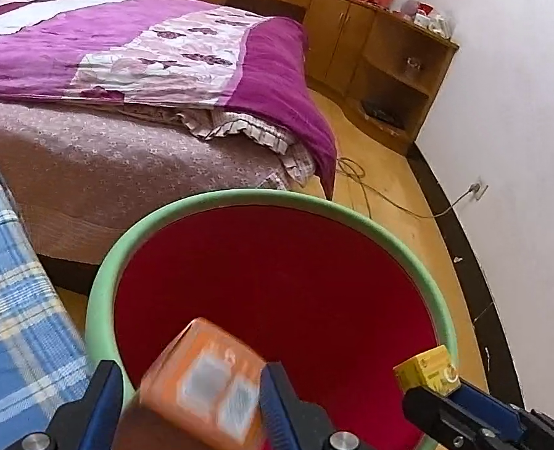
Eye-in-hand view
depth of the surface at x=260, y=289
Close to 0.35 m.
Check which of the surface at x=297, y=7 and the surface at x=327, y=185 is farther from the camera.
Looks like the surface at x=297, y=7.
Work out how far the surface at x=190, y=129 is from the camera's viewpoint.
Roughly 0.60 m.
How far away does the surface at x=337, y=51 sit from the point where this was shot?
Close to 2.52 m.
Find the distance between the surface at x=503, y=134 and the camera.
About 1.39 m from the camera.
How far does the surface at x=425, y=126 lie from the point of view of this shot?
Approximately 2.13 m.
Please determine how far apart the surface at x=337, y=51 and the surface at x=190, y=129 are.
That's roughly 2.28 m.
